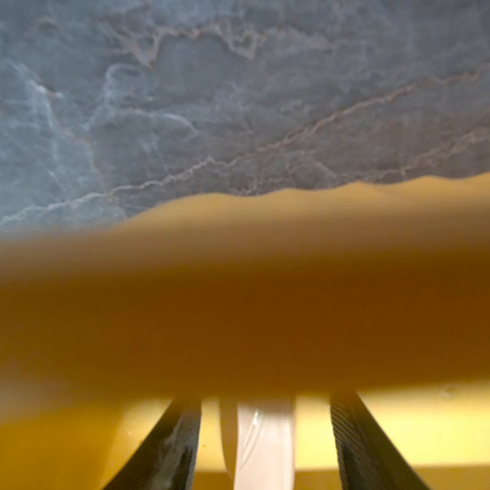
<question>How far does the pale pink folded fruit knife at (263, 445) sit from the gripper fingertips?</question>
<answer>0.014 meters</answer>
